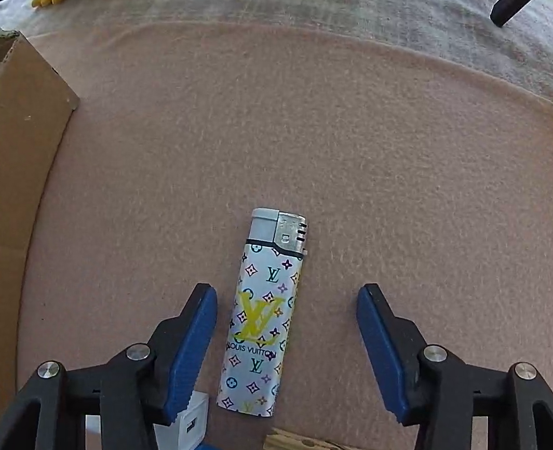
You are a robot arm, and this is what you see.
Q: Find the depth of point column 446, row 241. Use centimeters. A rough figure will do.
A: 13
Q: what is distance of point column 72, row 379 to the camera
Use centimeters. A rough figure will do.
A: 7
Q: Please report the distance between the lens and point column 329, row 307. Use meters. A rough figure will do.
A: 0.12
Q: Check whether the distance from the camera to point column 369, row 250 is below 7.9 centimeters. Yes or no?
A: No.
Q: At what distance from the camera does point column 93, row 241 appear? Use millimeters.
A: 138
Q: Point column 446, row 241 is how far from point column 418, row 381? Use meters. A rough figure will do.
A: 0.07
